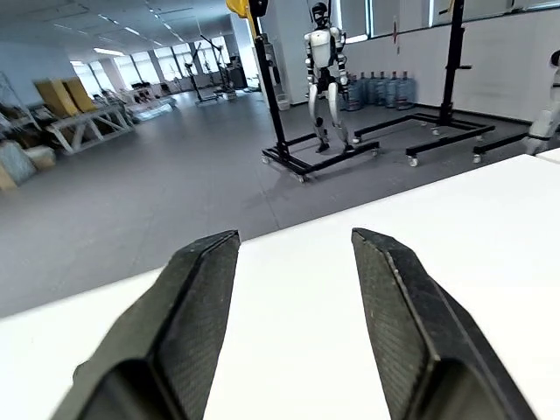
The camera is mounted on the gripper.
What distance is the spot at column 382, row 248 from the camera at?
0.075 meters
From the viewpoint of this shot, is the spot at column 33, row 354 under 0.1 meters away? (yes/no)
No
